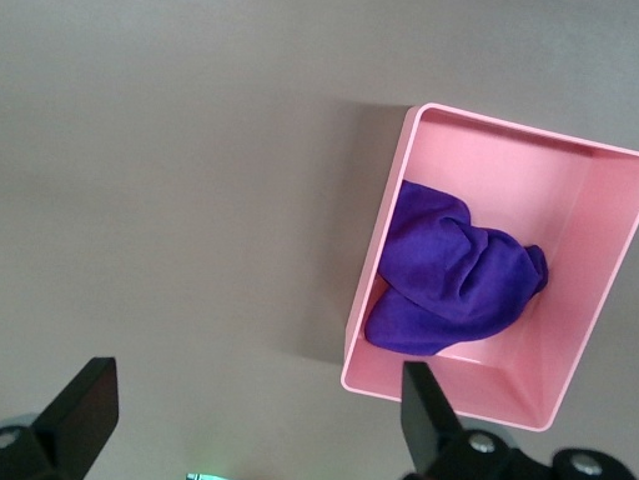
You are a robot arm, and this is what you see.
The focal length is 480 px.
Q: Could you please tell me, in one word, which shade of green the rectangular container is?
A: Pink
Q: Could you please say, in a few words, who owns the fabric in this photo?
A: Can't tell from the photo
Q: Would the gripper still be short of the cloth located at (449,286) after advancing 7in in the direction it points?
A: Yes
Q: Left/right offset of the cloth located at (449,286) with respect to the end effector? In inches, please.
A: 7.6in right
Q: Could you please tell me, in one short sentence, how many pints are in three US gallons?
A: There are 24 US pints in three US gallons.
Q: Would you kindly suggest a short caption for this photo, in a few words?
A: Crumpled fabric in a plastic bin
